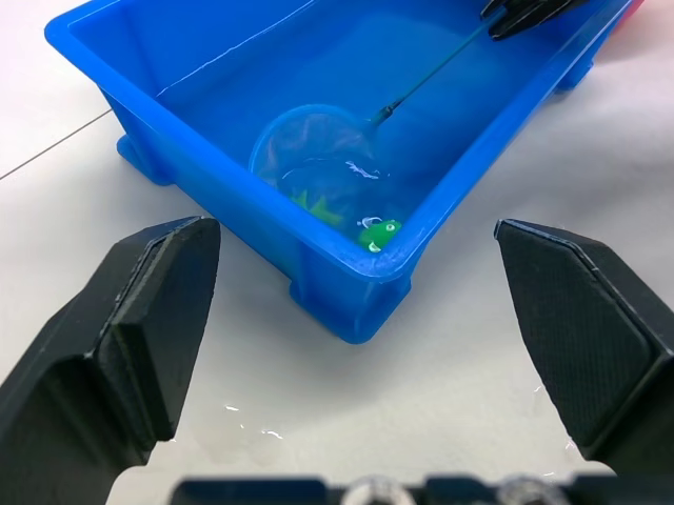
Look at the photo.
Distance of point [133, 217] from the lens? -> about 236 mm
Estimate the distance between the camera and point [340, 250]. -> about 134 mm
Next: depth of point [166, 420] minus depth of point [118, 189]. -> about -178 mm
